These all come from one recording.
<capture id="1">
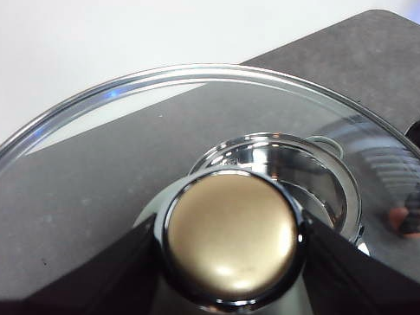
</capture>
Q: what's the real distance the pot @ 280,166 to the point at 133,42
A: roughly 44.2 cm
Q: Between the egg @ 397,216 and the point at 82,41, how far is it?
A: roughly 62.9 cm
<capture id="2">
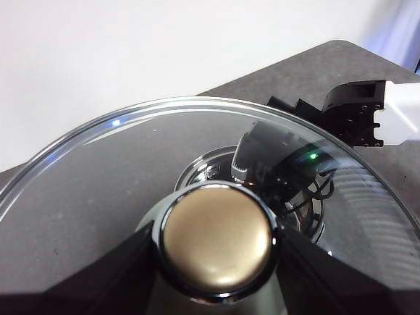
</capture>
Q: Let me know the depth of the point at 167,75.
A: roughly 87.9 cm
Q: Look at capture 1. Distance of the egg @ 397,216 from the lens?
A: roughly 58.2 cm
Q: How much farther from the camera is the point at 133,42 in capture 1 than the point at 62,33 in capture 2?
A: 13.9 cm
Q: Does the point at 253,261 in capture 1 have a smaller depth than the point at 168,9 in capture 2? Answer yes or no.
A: yes
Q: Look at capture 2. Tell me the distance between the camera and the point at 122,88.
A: roughly 82.7 cm
